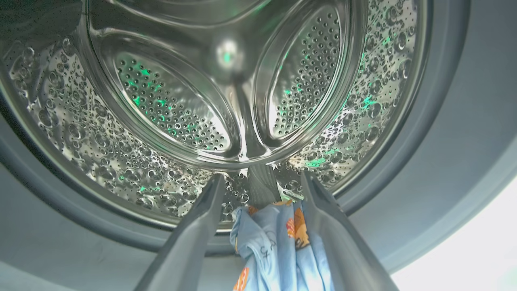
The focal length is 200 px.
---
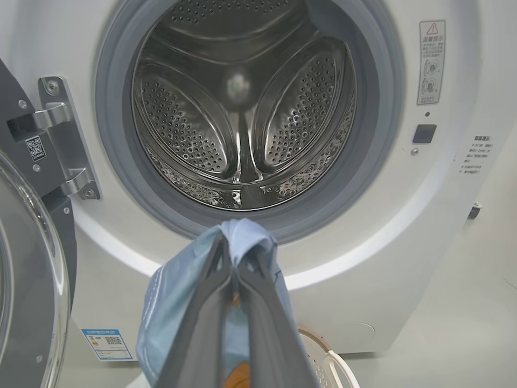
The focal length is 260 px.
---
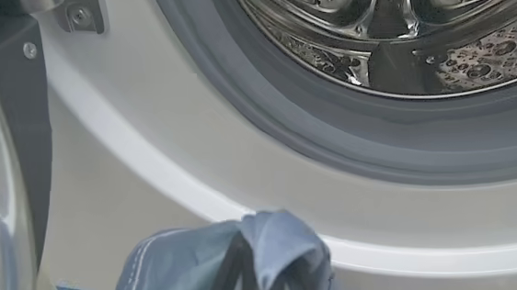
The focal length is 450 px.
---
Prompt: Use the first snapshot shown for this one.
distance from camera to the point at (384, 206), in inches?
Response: Looks like 6.4 in.

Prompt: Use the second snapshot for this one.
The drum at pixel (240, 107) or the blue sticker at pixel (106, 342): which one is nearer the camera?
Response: That would be the blue sticker.

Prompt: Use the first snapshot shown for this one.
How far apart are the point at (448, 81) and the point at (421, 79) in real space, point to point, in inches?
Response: They're about 0.9 in apart.

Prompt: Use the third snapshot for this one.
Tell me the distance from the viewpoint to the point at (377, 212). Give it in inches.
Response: 12.1 in from the camera.

